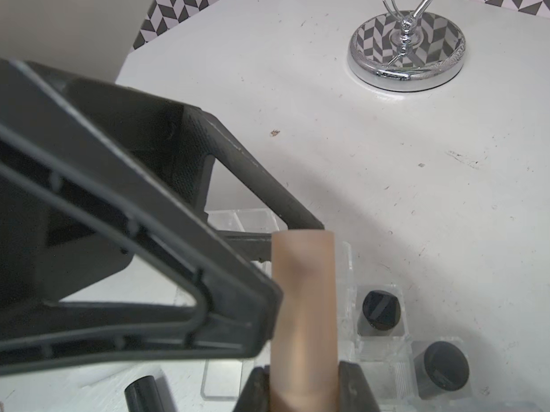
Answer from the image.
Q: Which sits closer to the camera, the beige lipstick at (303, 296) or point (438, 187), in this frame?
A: The beige lipstick at (303, 296).
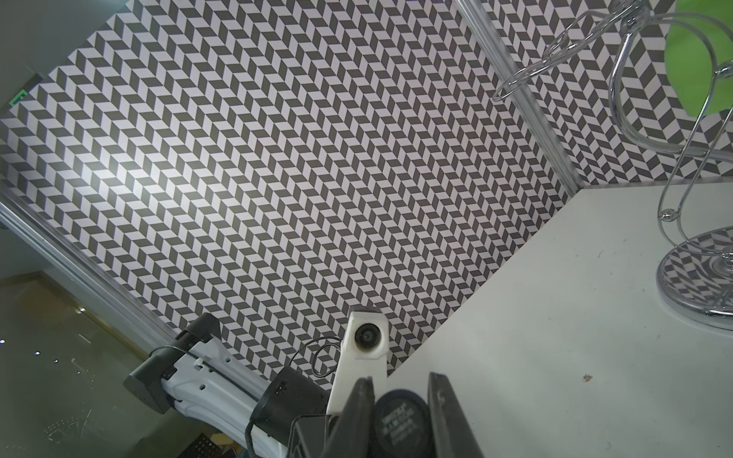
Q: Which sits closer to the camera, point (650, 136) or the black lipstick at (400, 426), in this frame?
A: The black lipstick at (400, 426).
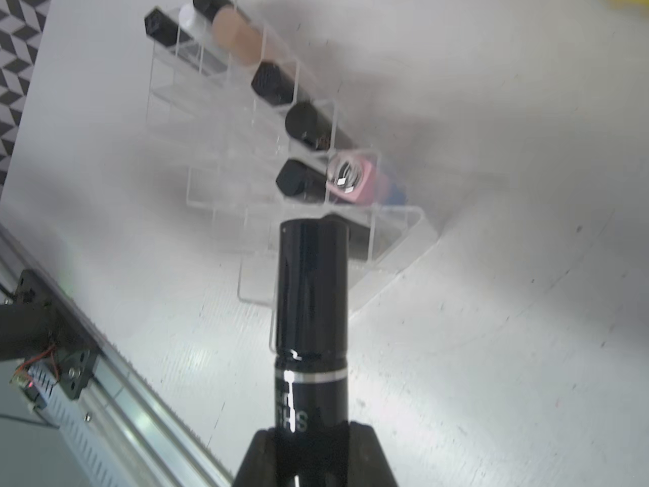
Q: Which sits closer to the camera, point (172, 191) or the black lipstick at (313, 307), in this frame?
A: The black lipstick at (313, 307).
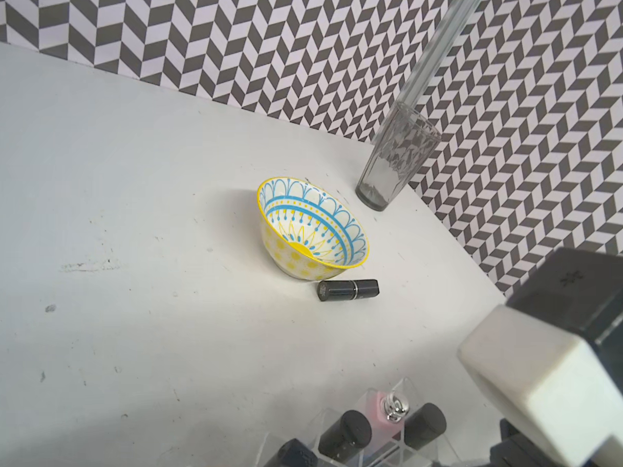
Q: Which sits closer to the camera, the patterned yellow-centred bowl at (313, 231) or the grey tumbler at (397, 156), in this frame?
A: The patterned yellow-centred bowl.
